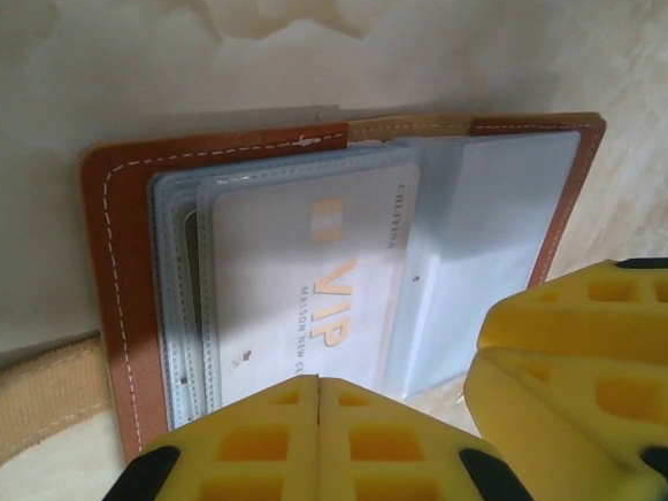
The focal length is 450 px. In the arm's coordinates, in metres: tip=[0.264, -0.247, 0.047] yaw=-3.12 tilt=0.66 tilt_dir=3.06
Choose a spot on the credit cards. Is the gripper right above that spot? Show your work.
Credit cards: pixel (185, 301)
Going straight down, the gripper lands at: (262, 339)
Offset right in the image ≈ -0.016 m
Offset up in the image ≈ 0.016 m
Image right, in the arm's axes = (cos(yaw), sin(yaw)) = (cos(-3.12), sin(-3.12)) = (-1.000, -0.022)
Image up, in the arm's axes = (-sin(yaw), cos(yaw)) = (0.022, -1.000)
Move = offset right × image right + offset up × image up = -0.016 × (-1.000, -0.022) + 0.016 × (0.022, -1.000) = (0.016, -0.016) m
Goal = tip + move = (0.264, -0.247) + (0.016, -0.016) = (0.280, -0.263) m
Distance to move = √(0.016² + (-0.016)²) = 0.023 m
Lined up (within 0.02 m)? 0.023 ≥ 0.02, so no
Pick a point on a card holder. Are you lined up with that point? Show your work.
Card holder: pixel (110, 254)
Going straight down, the gripper lands at: (262, 339)
Offset right in the image ≈ -0.027 m
Offset up in the image ≈ 0.032 m
Image right, in the arm's axes = (cos(yaw), sin(yaw)) = (cos(-3.12), sin(-3.12)) = (-1.000, -0.022)
Image up, in the arm's axes = (-sin(yaw), cos(yaw)) = (0.022, -1.000)
Move = offset right × image right + offset up × image up = -0.027 × (-1.000, -0.022) + 0.032 × (0.022, -1.000) = (0.028, -0.031) m
Goal = tip + move = (0.264, -0.247) + (0.028, -0.031) = (0.292, -0.278) m
Distance to move = √(0.028² + (-0.031)²) = 0.042 m
Lined up (within 0.02 m)? 0.042 ≥ 0.02, so no
